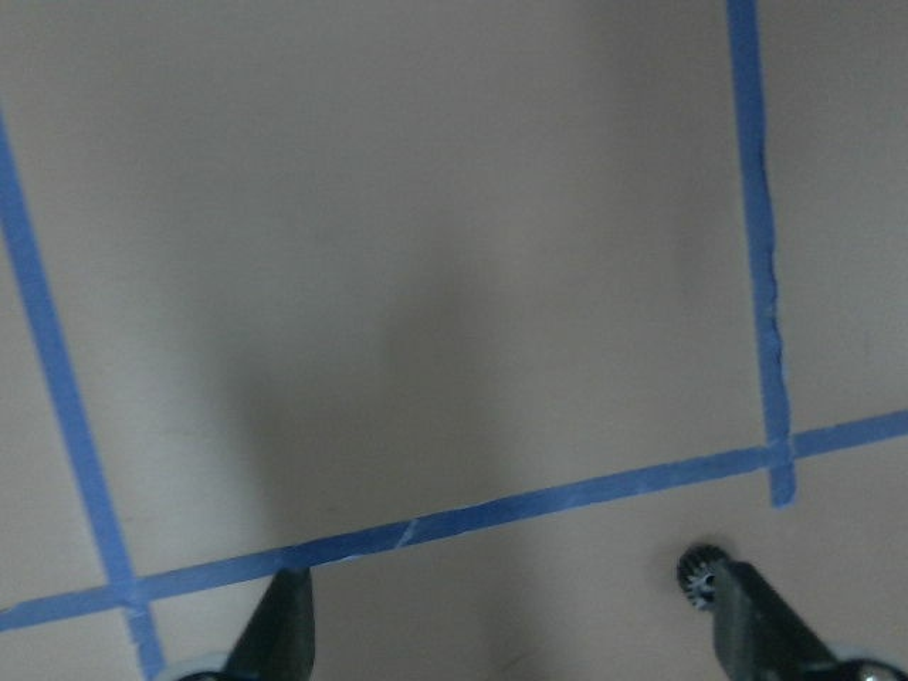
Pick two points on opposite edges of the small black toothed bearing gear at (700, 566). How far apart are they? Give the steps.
True size ≈ 2.2 cm
Edge pixels: (690, 601), (708, 545)
Apparent size = √((708 − 690)² + (601 − 545)²) = 59 px
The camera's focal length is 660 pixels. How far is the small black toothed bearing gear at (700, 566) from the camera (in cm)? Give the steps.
Depth = focal length × true size / apparent size = 660 × 2.2 / 59 = 24.6 cm
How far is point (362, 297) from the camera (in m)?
0.226
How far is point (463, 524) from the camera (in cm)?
24.2
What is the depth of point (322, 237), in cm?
22.2
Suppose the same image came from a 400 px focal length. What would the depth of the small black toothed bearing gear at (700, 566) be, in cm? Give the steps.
Depth = focal length × true size / apparent size = 400 × 2.2 / 59 = 14.9 cm
